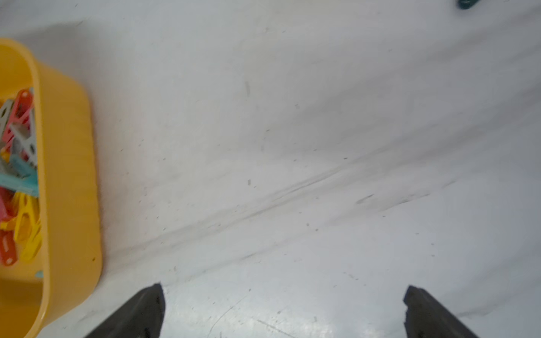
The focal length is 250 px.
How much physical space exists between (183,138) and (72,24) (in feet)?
0.609

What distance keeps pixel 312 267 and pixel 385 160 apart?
109mm

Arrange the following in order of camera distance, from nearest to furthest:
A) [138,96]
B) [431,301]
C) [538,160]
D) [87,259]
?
1. [431,301]
2. [538,160]
3. [87,259]
4. [138,96]

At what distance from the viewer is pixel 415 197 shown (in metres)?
0.212

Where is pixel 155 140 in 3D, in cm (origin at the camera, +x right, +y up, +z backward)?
(-11.5, 2.8, -26.4)

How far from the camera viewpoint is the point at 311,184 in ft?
0.757

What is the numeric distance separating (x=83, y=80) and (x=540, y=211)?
1.463ft

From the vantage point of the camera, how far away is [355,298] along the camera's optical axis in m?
0.219

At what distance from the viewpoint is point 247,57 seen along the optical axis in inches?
9.78

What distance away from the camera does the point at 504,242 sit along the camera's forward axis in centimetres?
19.7

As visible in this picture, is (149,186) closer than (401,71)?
No

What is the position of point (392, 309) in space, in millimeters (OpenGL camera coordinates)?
(103, -109, -213)

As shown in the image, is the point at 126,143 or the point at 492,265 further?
the point at 126,143

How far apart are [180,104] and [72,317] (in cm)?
22.7

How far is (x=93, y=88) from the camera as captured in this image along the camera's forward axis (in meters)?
0.282

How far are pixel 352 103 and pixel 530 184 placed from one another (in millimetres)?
156

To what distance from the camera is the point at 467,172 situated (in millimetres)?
205

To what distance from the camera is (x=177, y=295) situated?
0.252 metres

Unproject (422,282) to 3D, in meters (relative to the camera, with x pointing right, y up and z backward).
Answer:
(0.127, -0.088, -0.209)

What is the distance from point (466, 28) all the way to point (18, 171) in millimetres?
448

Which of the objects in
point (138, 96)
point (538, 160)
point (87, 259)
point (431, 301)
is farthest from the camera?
point (138, 96)

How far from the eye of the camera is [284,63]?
0.790ft
